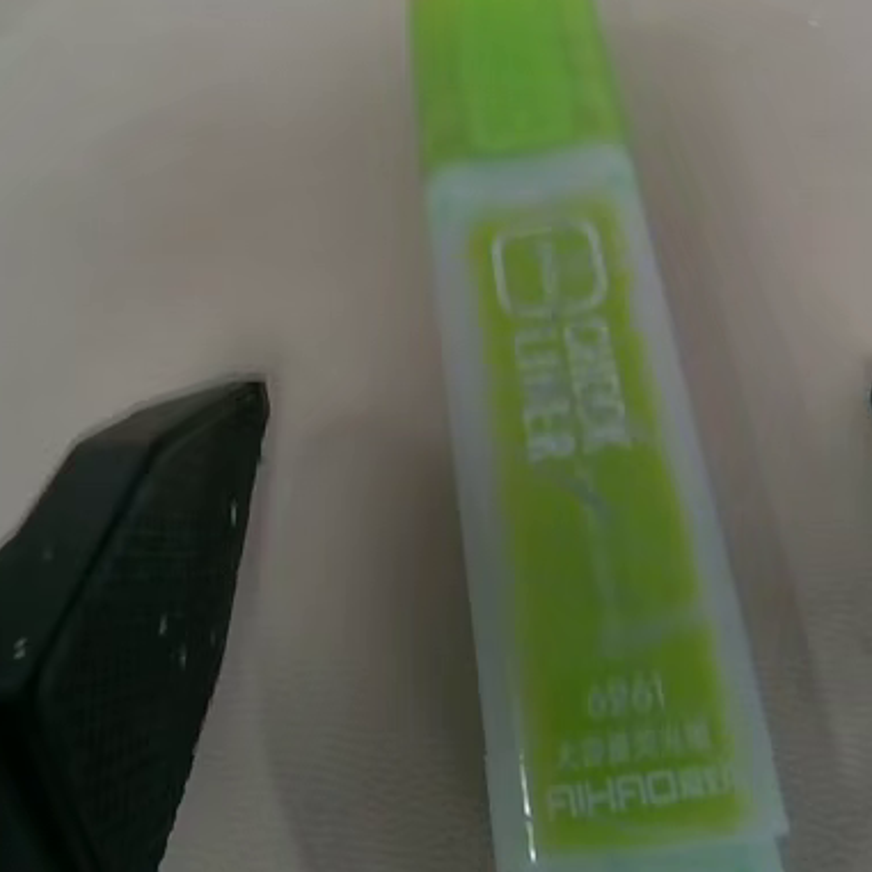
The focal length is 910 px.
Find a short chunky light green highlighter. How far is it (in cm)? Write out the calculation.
Position in the image: (573, 397)
Edge pixels: (451, 433), (690, 407)
Size in pixels = √((690 - 451)² + (433 - 407)²) = 240 px
True size ≈ 2.2 cm
Depth = focal length · true size / size in pixels = 910 · 2.2 / 240 = 8.3 cm
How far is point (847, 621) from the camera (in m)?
0.090
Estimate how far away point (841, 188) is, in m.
0.112
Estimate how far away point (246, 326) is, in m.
0.108
